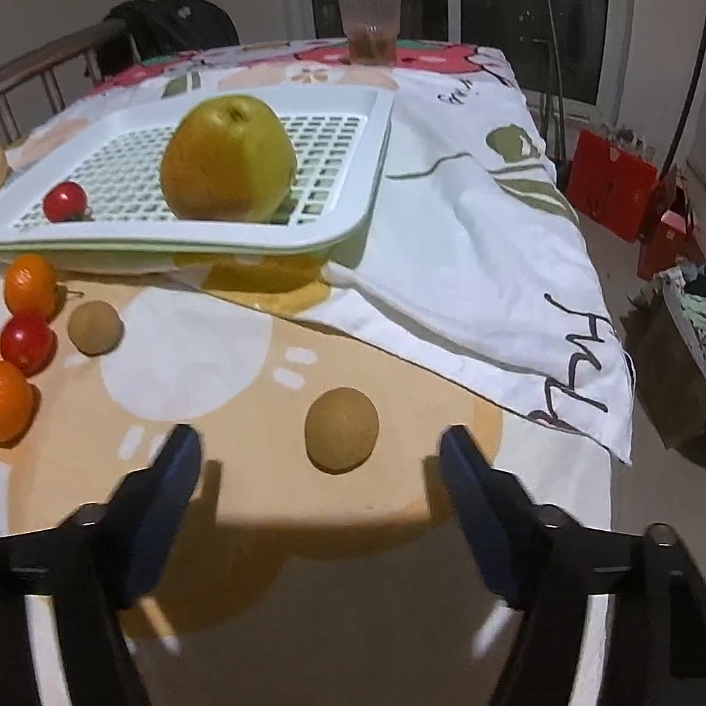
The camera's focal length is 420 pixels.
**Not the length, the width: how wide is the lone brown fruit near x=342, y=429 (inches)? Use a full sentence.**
The true width of the lone brown fruit near x=342, y=429 is 1.0 in.

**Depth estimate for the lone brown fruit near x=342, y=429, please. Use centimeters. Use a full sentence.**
The lone brown fruit near x=342, y=429 sits 13.0 cm from the camera.

